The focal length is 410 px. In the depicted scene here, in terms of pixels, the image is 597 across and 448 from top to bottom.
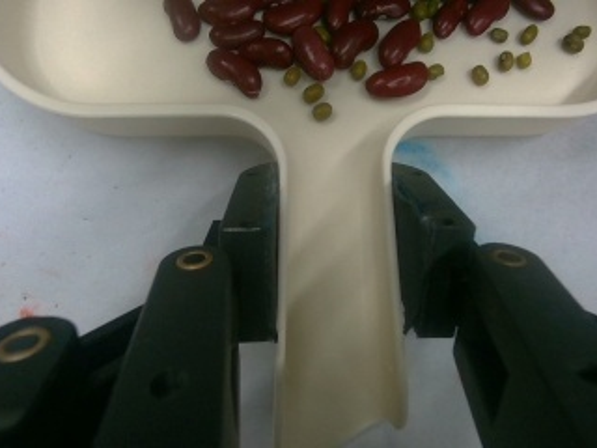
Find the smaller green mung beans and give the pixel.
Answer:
(508, 60)

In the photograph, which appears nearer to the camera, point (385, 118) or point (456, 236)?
point (456, 236)

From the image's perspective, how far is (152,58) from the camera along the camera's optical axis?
11.1 cm

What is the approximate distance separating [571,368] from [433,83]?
0.084 meters

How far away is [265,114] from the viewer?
0.348 ft

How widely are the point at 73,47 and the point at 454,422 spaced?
0.465 ft

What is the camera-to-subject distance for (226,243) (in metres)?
0.071

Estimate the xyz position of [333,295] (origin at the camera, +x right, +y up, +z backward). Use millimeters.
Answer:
(8, -18, -99)

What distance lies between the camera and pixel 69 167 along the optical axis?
113 millimetres

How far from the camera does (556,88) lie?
0.108 m

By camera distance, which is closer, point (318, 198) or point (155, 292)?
point (155, 292)

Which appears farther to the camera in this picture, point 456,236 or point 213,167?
point 213,167

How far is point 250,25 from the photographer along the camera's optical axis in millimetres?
107

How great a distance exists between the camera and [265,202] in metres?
0.079

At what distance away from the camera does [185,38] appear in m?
0.110

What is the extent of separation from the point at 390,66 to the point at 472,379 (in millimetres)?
79

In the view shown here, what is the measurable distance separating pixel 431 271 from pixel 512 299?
0.054 ft

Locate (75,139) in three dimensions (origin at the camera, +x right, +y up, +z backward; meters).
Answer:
(-0.062, 0.024, -0.114)
